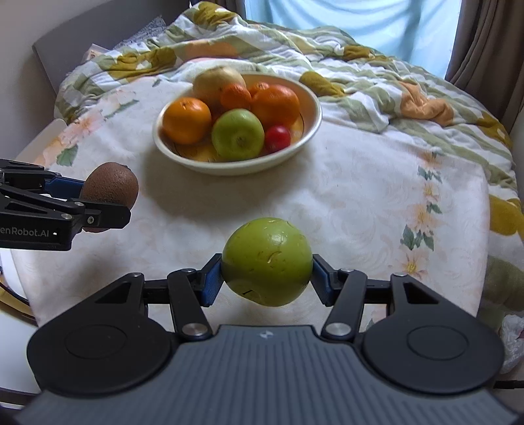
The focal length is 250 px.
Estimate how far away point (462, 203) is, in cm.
20.6
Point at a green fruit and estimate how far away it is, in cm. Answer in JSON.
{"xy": [267, 262], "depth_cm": 11.1}
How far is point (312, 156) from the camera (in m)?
0.259
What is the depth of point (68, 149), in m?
0.304
